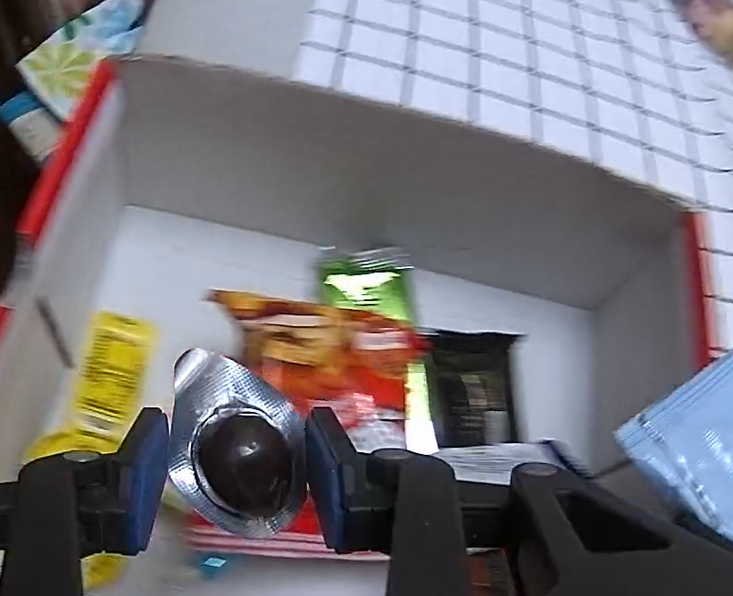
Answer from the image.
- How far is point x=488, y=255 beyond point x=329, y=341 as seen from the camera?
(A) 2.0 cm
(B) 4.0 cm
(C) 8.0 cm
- (C) 8.0 cm
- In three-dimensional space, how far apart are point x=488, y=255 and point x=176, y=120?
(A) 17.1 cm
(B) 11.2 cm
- (A) 17.1 cm
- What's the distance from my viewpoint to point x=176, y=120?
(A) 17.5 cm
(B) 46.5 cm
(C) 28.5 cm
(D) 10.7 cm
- (C) 28.5 cm
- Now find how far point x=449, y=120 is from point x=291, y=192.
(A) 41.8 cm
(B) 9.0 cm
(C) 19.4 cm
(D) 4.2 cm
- (B) 9.0 cm
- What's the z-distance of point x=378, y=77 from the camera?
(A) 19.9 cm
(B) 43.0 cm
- (B) 43.0 cm
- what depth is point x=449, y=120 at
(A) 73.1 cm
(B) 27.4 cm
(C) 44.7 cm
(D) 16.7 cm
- (B) 27.4 cm
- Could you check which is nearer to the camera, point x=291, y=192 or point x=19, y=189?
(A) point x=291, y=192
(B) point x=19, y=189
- (A) point x=291, y=192
